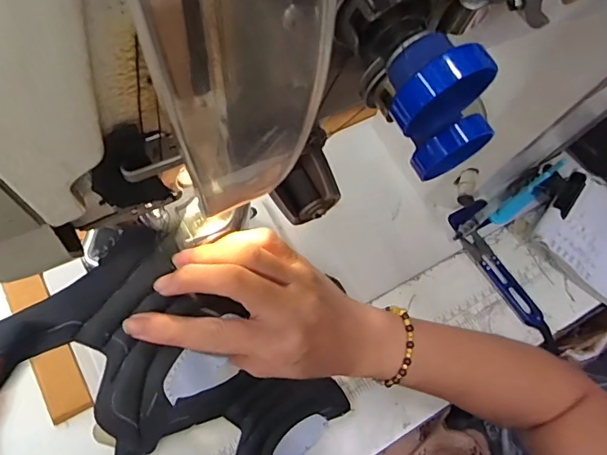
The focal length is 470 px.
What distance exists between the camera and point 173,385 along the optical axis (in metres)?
0.238

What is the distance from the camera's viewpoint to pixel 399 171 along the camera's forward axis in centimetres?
52.8

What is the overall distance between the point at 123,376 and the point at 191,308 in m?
0.047

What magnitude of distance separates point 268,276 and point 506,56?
0.759 feet

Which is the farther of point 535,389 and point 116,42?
point 535,389

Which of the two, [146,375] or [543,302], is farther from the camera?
[543,302]

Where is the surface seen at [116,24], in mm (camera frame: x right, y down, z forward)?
(-37, -40, 93)

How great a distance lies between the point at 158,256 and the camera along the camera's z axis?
0.262m

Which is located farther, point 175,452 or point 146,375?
point 175,452

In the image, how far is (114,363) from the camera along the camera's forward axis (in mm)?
241

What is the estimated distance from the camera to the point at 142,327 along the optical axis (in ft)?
0.790

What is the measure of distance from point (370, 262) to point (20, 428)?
0.348 meters

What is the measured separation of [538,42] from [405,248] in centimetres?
25.1

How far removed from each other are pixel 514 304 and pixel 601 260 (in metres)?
0.115

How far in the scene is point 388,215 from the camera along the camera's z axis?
1.675 feet

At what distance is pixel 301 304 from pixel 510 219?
374 millimetres

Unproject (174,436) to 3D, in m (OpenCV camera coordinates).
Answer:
(-0.110, 0.178, 0.400)

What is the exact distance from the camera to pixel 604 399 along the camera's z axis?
0.370m

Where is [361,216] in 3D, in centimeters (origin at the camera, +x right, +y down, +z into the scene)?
(6.2, -1.2, 50.3)

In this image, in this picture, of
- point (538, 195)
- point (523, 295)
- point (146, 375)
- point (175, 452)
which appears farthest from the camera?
point (538, 195)

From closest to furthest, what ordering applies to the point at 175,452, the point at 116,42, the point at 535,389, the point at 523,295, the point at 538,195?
the point at 116,42, the point at 535,389, the point at 175,452, the point at 523,295, the point at 538,195

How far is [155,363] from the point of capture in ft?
0.800

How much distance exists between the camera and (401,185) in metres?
0.521
